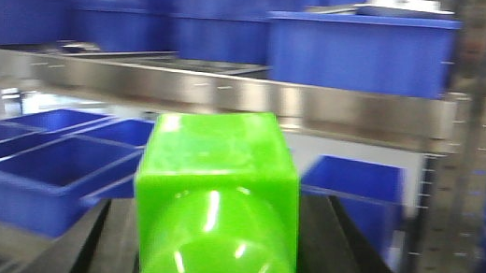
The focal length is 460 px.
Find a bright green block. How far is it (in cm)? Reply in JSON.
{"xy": [216, 173], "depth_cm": 8.7}
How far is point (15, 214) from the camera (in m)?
1.267
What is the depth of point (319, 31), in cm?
103.2
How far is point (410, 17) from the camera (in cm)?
107.2
